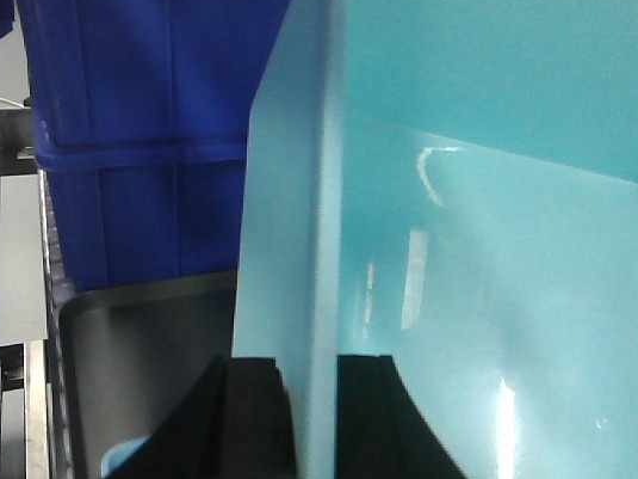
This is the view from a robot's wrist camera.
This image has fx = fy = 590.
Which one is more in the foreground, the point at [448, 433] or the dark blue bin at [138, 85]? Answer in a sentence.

Weighing the point at [448, 433] against the dark blue bin at [138, 85] for camera distance, the nearer is the point at [448, 433].

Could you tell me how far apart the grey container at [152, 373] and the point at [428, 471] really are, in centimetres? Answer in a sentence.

As the crow flies, the grey container at [152, 373] to the point at [428, 471] is 47.1 centimetres.

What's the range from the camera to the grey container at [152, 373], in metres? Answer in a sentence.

The grey container at [152, 373] lies at roughly 0.515 metres from the camera.

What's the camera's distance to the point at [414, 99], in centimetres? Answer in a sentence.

The distance between the lens and the point at [414, 99] is 24.5 centimetres.

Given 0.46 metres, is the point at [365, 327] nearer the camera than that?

Yes.

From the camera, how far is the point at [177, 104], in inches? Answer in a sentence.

Seen from the camera, the point at [177, 104] lies at a depth of 19.3 inches.

